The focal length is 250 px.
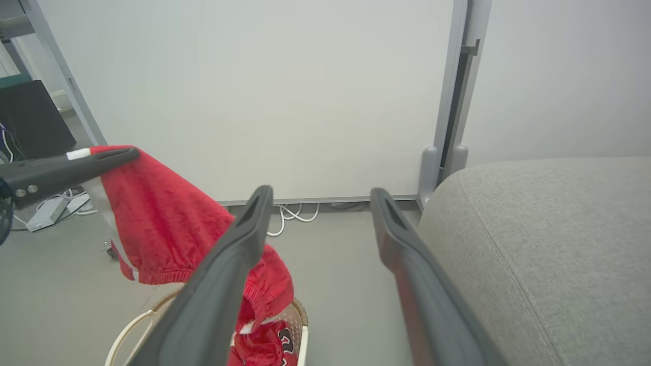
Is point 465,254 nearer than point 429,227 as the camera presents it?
Yes

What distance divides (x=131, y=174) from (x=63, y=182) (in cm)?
4.3

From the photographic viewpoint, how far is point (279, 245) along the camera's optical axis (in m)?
0.76

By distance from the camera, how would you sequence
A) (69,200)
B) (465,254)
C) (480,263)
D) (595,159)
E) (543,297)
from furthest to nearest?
(69,200) > (595,159) > (465,254) > (480,263) > (543,297)

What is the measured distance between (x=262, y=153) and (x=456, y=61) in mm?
551

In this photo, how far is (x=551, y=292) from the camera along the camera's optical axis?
0.21m

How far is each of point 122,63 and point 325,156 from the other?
57.2 centimetres

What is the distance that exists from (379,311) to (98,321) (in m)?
0.69

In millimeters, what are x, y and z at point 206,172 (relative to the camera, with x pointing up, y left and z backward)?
(29, 363, -775)

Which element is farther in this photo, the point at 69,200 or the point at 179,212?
the point at 69,200

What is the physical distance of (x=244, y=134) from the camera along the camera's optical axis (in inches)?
27.41

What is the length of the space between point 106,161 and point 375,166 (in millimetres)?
634

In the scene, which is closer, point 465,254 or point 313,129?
point 465,254

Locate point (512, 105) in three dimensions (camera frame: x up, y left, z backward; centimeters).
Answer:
(18.9, -47.4, -60.0)

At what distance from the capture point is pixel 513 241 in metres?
0.26

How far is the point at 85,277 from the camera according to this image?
70.3 cm

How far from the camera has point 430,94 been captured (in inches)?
23.88

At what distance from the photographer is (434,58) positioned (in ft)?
1.84

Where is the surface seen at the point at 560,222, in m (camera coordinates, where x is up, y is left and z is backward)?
(-0.045, -0.257, -0.256)

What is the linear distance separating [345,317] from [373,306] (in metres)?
0.07

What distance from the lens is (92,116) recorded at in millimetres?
695

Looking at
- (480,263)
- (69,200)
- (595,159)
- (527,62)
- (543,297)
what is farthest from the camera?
(69,200)

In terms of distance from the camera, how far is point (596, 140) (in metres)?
0.62
